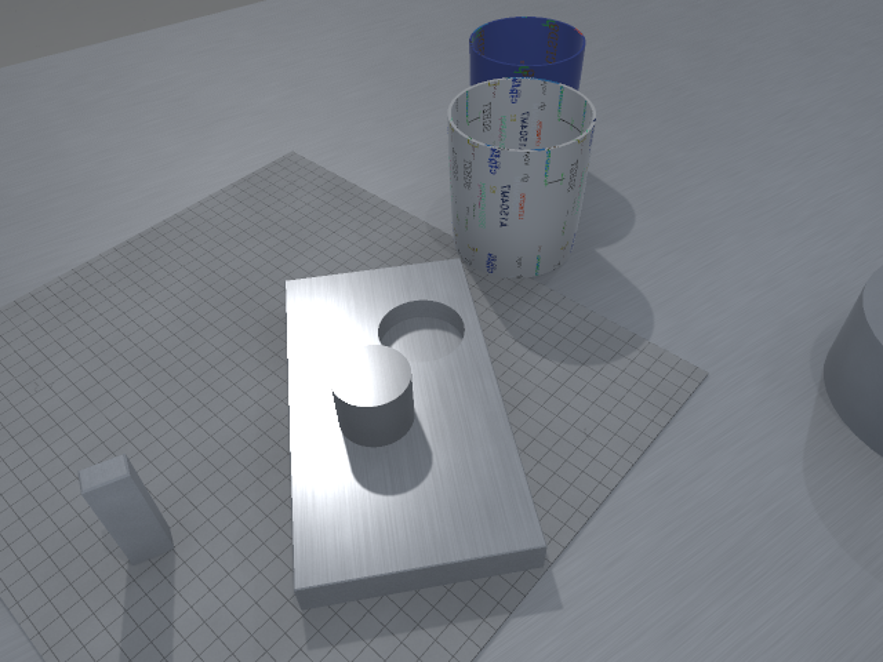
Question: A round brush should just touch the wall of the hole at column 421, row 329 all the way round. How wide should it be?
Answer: 43 millimetres

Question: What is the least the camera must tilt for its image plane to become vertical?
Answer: 46 degrees

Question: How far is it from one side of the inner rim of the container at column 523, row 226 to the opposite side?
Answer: 73 millimetres

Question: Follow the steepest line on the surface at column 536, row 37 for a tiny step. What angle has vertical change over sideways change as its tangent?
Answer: 89 degrees

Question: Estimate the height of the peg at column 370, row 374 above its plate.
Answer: 28 millimetres

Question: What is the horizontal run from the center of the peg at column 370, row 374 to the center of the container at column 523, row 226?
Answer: 162 millimetres

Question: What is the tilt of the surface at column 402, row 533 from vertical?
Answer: 90 degrees

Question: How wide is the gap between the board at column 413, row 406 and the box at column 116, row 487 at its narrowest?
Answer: 50 millimetres

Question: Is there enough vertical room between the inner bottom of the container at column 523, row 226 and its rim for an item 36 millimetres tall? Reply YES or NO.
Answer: YES

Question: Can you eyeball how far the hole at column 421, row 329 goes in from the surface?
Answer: 12 millimetres

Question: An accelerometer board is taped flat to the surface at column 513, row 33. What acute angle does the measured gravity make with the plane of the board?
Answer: 1 degree

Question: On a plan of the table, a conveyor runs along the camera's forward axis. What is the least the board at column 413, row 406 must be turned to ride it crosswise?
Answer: 80 degrees

